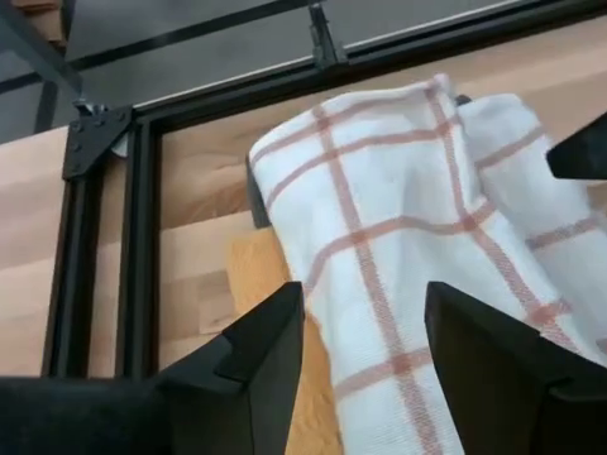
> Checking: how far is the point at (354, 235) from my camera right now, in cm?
22.1 cm.
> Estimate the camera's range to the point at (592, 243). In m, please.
0.217 m.
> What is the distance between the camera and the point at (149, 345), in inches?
10.9 in.
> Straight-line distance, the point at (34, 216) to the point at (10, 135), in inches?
48.9 in.
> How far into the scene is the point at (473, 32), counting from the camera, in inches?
12.6 in.
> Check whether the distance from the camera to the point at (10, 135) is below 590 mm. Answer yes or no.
No.
